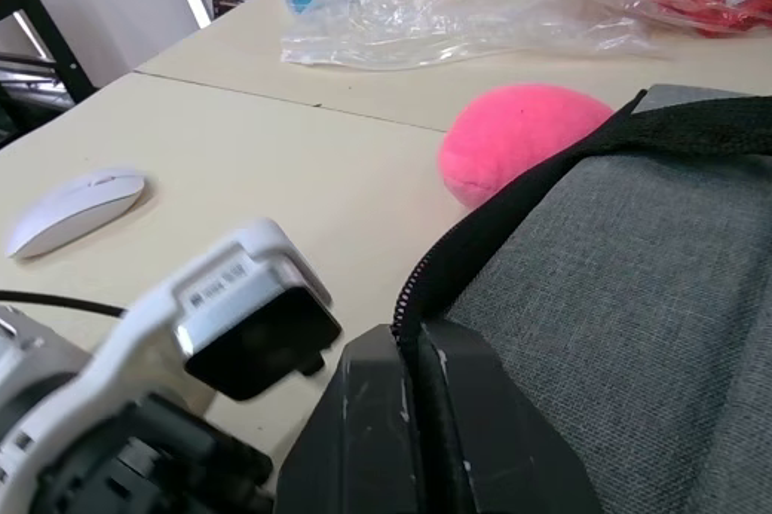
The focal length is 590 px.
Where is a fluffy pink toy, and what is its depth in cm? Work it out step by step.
Location: (515, 125)
Edge pixels: (443, 174), (571, 91)
Apparent size = sqrt((571 - 443)**2 + (174 - 91)**2) = 153 px
Physical size ~ 7.1 cm
Distance from the camera = focal length * physical size / apparent size = 590 * 7.1 / 153 = 27.4 cm
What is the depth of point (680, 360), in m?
0.10
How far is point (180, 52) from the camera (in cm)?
66.3
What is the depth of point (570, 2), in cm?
38.8
